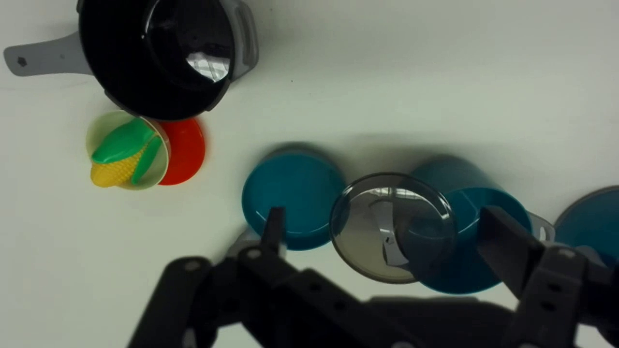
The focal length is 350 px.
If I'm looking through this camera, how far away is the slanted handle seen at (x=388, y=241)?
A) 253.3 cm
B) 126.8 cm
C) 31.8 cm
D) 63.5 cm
C

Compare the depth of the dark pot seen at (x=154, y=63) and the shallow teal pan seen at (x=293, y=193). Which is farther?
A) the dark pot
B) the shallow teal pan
B

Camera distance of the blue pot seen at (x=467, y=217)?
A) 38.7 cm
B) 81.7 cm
A

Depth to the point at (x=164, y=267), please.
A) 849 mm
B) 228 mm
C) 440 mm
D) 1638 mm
C

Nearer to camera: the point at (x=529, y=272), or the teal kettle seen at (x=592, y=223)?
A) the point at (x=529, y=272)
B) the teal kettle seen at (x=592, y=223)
A

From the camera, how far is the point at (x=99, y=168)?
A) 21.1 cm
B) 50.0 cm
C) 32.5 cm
C

